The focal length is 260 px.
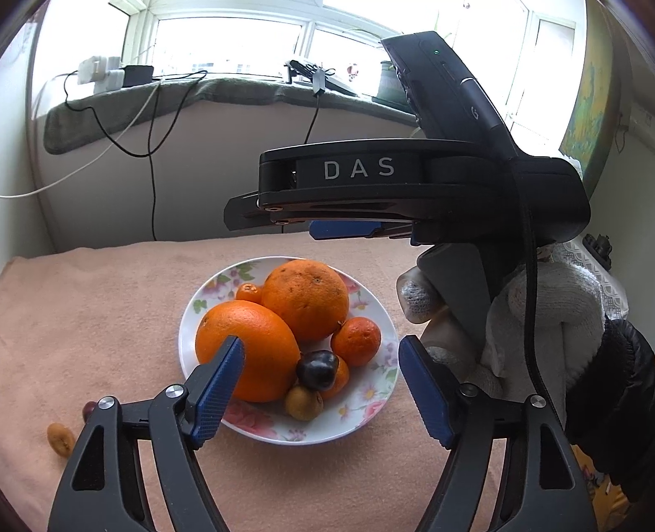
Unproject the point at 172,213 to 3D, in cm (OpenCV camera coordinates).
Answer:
(-26.6, -9.1, 38.1)

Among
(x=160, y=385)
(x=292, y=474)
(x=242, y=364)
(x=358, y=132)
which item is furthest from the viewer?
(x=358, y=132)

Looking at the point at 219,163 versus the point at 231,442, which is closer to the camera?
the point at 231,442

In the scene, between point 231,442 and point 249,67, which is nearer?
point 231,442

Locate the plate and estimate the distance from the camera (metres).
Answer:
(370, 416), 0.154 metres

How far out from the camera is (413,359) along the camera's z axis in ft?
0.32

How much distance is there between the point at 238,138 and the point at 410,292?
0.36m

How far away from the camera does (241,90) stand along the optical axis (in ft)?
1.02

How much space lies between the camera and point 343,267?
323 millimetres

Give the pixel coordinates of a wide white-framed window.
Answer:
(243, 39)

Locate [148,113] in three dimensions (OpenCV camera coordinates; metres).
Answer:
(-0.265, -0.231, 0.264)

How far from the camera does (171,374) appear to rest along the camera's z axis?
0.548ft

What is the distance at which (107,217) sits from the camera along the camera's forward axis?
1.068 ft

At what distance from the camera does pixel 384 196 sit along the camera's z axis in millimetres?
71

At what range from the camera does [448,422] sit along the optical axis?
6.3 centimetres

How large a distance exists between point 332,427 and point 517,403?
12.2 cm

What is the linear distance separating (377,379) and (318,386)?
0.06 m

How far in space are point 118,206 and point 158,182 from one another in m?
0.09

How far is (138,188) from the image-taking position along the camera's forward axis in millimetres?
325
